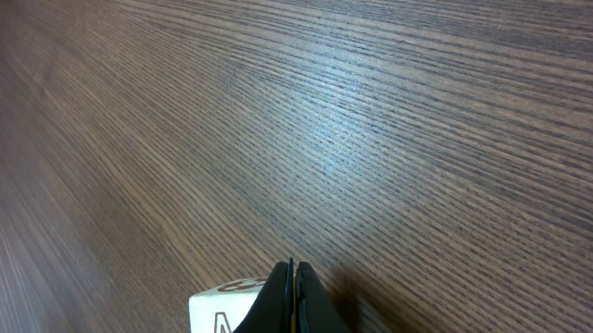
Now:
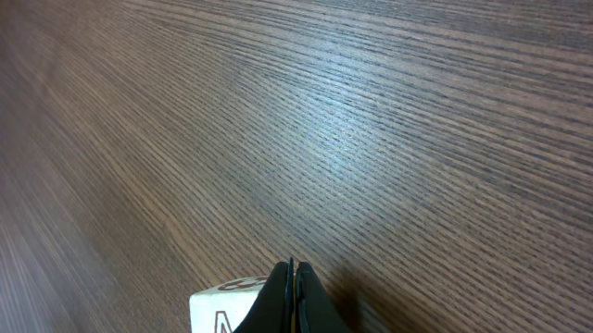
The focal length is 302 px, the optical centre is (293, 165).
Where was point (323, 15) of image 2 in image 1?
[318, 18]
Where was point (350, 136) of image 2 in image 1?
[344, 139]
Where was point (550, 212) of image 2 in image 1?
[540, 214]
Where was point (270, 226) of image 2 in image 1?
[265, 227]
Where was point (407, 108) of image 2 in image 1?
[400, 111]
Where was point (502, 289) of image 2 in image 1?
[493, 290]
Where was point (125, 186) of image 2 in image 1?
[122, 188]
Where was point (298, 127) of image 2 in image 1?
[293, 129]
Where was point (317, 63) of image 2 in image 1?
[311, 66]
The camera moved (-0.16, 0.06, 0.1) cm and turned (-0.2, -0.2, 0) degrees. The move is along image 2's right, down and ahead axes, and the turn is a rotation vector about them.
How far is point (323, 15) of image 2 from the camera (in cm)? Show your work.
In image 1: (318, 18)
Lens distortion: small
With the camera's turn undone = (318, 18) rotated by (0.2, 0.2, 0) degrees = (319, 17)
Disparity in x = 319 - 323 = -4 px, too small to triangulate
Estimated depth ≈ 12.5 cm
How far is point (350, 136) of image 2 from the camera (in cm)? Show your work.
In image 1: (344, 139)
Lens distortion: small
With the camera's turn undone = (344, 139) rotated by (0.2, 0.2, 0) degrees = (345, 138)
Disparity in x = 345 - 350 = -5 px, too small to triangulate
Estimated depth ≈ 11.3 cm
